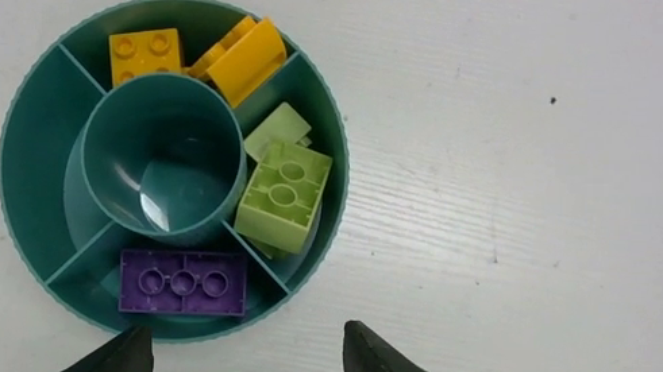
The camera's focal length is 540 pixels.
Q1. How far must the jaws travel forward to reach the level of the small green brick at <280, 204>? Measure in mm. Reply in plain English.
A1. The approach depth from the fingertips to the small green brick at <280, 204> is about 88 mm.

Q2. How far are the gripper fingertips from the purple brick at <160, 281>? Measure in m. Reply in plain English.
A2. The gap between the jaw tips and the purple brick at <160, 281> is about 0.129 m.

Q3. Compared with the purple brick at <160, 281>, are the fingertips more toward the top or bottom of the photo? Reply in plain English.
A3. The fingertips are closer to the bottom edge than the purple brick at <160, 281>.

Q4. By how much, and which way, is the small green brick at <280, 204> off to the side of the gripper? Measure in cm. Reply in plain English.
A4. The lateral offset of the small green brick at <280, 204> from the gripper fingertips is 1.2 cm to the right.

